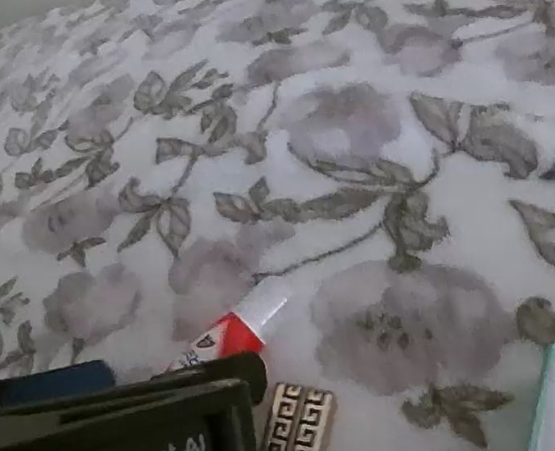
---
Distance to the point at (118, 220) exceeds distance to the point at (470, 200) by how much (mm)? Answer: Close to 67 millimeters.
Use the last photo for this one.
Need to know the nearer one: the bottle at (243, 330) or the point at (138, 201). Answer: The bottle at (243, 330) is in front.
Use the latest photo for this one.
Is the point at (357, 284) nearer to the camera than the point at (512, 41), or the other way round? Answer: The point at (357, 284), by the look of it.
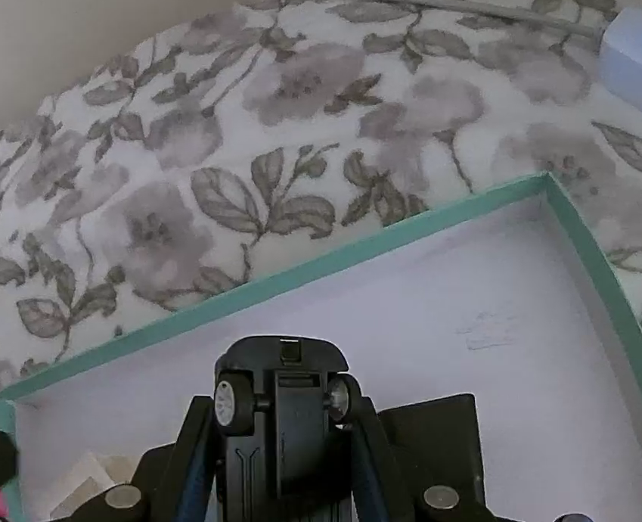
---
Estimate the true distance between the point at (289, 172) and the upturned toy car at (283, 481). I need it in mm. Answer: I get 161 millimeters.
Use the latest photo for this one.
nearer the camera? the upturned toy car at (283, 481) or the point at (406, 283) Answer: I'd say the upturned toy car at (283, 481).
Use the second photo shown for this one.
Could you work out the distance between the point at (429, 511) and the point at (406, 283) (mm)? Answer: They're about 122 millimeters apart.
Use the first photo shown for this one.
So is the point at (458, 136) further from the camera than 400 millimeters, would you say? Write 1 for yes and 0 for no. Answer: 0
